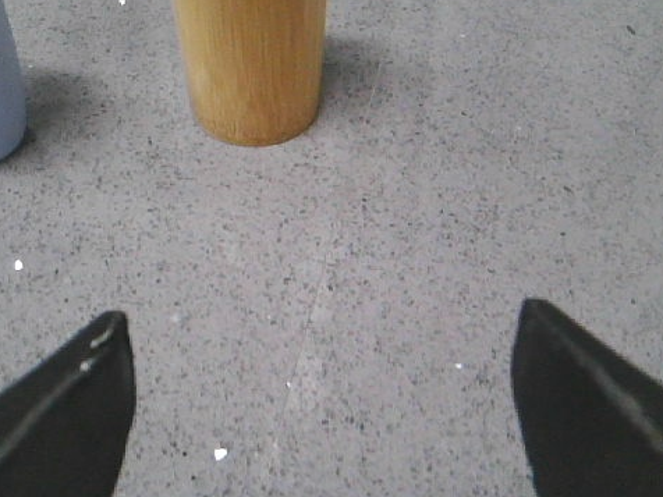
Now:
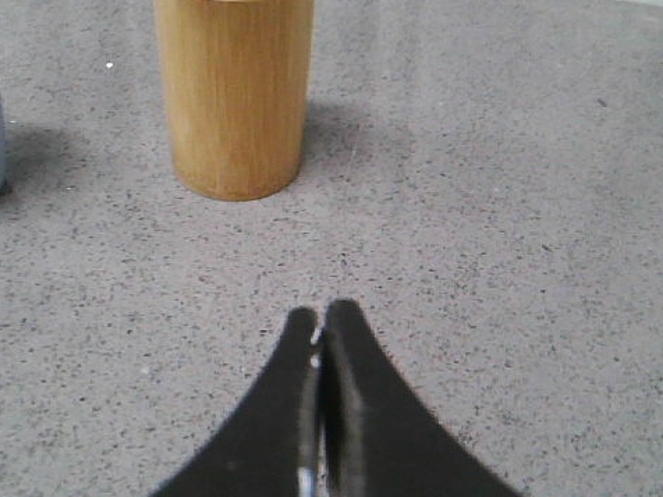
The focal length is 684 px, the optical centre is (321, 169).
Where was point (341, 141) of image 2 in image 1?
[361, 79]
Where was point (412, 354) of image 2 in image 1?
[432, 299]
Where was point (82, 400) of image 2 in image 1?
hidden
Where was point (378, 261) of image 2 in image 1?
[398, 206]
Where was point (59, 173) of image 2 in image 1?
[79, 120]
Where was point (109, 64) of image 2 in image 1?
[122, 1]
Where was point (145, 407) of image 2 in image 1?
[177, 354]
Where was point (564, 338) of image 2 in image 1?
[582, 282]
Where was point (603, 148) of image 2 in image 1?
[630, 80]
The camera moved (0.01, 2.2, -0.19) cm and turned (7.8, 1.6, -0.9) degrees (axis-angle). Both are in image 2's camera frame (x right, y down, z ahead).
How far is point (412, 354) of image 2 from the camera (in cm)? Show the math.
Same point in image 1: (432, 299)
Lens distortion: small
With the camera's turn undone = (432, 299) rotated by (-7.8, -1.6, 0.9) degrees = (413, 400)
Disparity in y = 400 − 354 = 46 px
Pixels from centre = 400 − 169 = 231 px
Depth = (focal length × move down − pixels from centre × move ahead) / disparity = (684 × 2.2 − 231 × (-0.19)) / 46 = (1504.8 − (-43.89)) / 46 = 1548.69 / 46 = 33.7 cm
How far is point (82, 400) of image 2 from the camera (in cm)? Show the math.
Same point in image 1: hidden, so can't triangulate
Depth ≈ 29.7 cm
